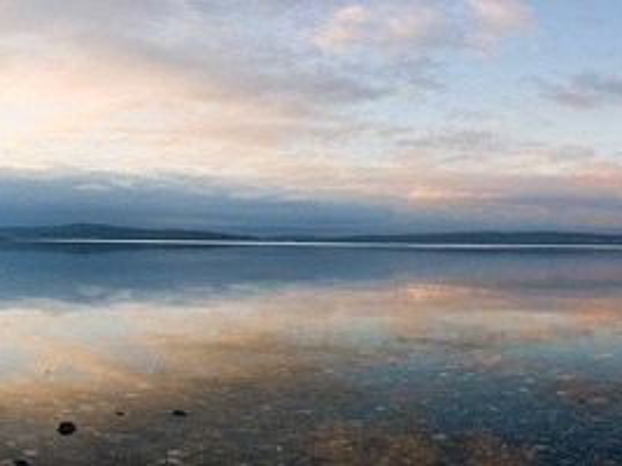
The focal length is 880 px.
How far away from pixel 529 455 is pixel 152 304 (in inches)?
1101

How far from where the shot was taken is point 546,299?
3918 cm

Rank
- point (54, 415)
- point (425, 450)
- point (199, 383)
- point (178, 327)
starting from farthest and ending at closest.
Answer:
point (178, 327)
point (199, 383)
point (54, 415)
point (425, 450)

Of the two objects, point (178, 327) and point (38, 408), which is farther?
point (178, 327)

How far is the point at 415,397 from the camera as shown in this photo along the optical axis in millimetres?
15989

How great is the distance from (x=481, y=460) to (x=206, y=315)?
2146 centimetres

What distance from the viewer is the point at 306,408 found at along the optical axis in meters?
15.3

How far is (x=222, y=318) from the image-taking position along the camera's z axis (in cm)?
3134

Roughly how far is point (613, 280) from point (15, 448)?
50.1m

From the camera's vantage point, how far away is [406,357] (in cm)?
2085

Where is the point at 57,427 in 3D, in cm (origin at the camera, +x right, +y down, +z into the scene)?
(-375, 294, 1426)

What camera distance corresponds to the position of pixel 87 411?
50.9 feet

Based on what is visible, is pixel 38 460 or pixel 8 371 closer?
pixel 38 460

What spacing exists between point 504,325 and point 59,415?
1619cm

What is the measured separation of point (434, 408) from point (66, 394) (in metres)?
6.77

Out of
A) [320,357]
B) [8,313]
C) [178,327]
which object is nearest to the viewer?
[320,357]

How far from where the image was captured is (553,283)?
5369 cm

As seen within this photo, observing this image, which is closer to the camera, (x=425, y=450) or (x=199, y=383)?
(x=425, y=450)

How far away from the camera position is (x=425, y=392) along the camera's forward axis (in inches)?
646

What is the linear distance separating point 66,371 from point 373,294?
2500 cm

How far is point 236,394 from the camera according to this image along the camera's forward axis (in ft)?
54.3

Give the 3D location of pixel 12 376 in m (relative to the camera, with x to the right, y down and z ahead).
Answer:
(-5.92, 2.92, 19.35)

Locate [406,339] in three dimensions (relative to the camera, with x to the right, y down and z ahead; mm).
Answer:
(2663, 2958, 24438)
